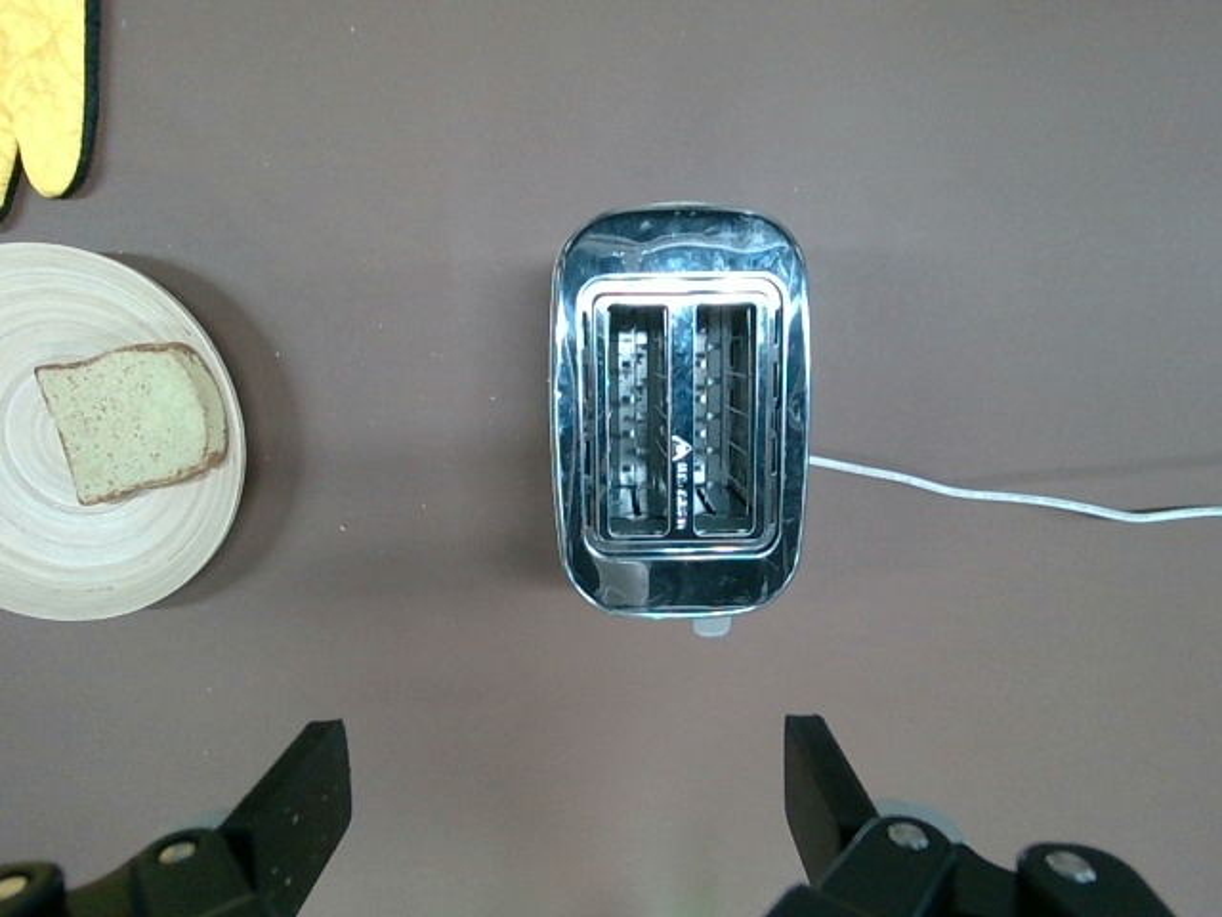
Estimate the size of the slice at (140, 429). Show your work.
Real size ≈ 11.0 cm
Edges: (118, 350), (156, 486)
Apparent size = √((156 - 118)² + (486 - 350)²) = 141 px
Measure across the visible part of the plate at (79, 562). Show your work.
Real size ≈ 28.4 cm
Edges: (123, 266), (123, 614)
Apparent size = 614 - 266 = 348 px
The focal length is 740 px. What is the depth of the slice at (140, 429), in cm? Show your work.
Depth = focal length · real size / apparent size = 740 · 11.0 / 141 = 57.7 cm
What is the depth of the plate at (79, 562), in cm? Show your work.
Depth = focal length · real size / apparent size = 740 · 28.4 / 348 = 60.4 cm
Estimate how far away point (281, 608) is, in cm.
64.8
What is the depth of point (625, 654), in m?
0.654
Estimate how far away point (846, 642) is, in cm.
65.2
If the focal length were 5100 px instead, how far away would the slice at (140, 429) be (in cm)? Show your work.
Depth = focal length · real size / apparent size = 5100 · 11.0 / 141 = 397.9 cm
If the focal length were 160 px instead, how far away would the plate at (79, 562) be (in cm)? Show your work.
Depth = focal length · real size / apparent size = 160 · 28.4 / 348 = 13.1 cm
